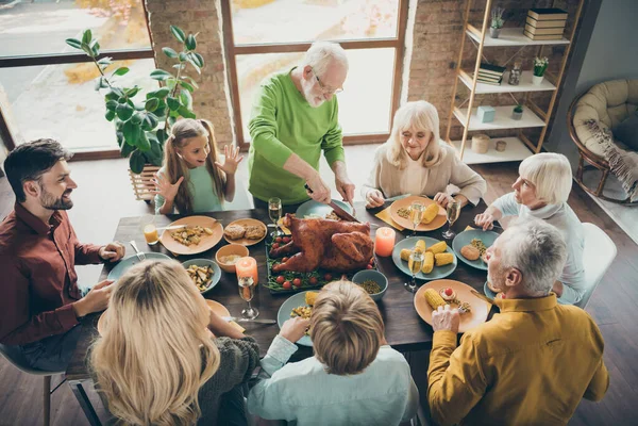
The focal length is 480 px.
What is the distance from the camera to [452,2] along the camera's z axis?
169 inches

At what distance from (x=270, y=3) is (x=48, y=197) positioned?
119 inches

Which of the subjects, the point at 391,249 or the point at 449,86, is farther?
the point at 449,86

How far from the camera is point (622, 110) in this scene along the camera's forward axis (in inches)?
178

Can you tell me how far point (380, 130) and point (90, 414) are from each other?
13.2 feet

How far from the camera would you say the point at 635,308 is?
327 centimetres

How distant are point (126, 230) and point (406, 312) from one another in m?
1.52

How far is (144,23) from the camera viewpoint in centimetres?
434

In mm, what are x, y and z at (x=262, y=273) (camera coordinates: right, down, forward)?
(-265, 280, 2217)

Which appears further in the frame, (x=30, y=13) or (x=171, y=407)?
(x=30, y=13)

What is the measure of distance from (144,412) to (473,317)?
4.32 feet

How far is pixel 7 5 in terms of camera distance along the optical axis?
13.9 feet

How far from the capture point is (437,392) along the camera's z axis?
175 centimetres

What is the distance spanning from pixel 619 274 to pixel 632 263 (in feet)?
0.65

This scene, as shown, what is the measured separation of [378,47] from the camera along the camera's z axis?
4.70m

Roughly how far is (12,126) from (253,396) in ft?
14.5

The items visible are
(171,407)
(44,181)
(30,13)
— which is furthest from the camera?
(30,13)

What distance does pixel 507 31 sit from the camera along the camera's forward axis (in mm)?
4332

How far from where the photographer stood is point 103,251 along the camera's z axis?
2.31m

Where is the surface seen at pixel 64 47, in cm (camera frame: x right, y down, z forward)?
(-237, -154, 444)

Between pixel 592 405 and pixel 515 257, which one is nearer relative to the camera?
pixel 515 257

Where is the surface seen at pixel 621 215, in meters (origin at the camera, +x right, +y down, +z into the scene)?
(2.62, 0.02, 4.12)

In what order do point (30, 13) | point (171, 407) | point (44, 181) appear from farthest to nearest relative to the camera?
point (30, 13), point (44, 181), point (171, 407)
